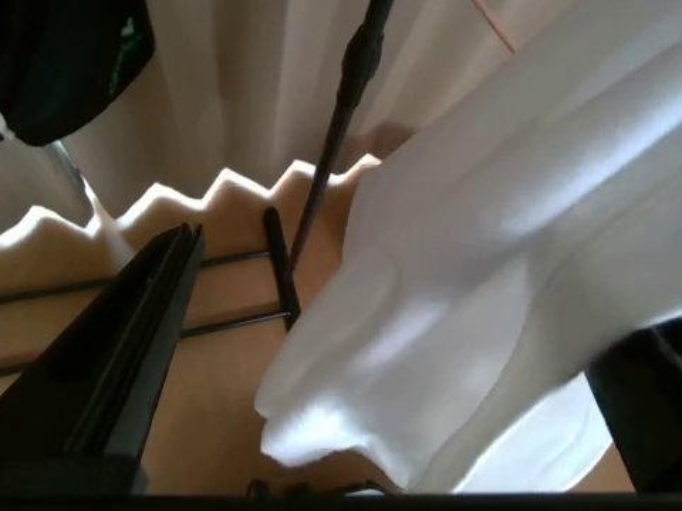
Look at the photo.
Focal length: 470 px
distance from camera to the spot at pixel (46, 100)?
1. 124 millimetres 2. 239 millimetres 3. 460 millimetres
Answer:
3
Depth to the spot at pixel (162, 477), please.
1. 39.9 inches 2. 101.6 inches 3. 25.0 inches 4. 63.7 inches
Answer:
1
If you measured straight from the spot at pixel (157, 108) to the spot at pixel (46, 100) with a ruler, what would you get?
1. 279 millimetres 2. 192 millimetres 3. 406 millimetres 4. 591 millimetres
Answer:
3
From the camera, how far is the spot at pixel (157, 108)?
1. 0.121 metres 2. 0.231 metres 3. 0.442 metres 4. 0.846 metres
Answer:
4
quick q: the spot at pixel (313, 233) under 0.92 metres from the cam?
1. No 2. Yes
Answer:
1
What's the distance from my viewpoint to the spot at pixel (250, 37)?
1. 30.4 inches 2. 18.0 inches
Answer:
1
